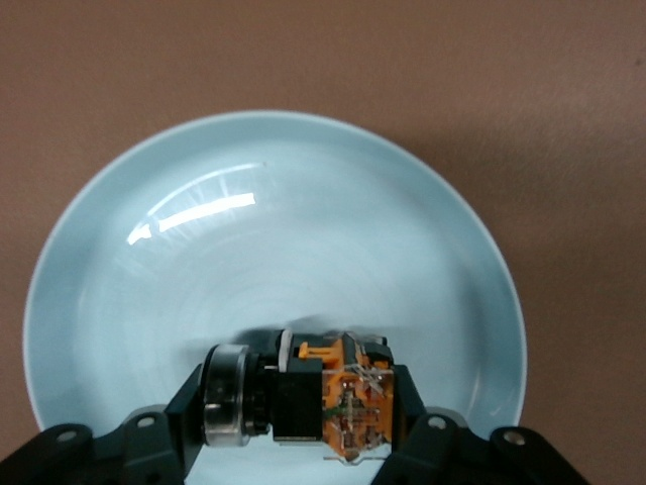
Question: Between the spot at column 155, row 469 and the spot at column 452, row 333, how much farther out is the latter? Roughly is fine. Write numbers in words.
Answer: seven centimetres

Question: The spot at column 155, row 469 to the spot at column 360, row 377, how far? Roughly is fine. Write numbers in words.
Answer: seven centimetres

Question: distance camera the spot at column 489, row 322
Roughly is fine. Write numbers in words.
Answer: fifteen centimetres

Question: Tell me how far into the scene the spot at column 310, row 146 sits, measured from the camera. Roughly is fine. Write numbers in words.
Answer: fourteen centimetres

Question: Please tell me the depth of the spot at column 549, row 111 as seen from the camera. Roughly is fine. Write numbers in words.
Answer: fifteen centimetres

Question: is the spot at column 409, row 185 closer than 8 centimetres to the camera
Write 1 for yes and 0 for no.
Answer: 0

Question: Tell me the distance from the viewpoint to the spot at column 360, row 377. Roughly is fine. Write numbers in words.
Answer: thirteen centimetres

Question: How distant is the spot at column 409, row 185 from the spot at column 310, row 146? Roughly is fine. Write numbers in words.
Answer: four centimetres

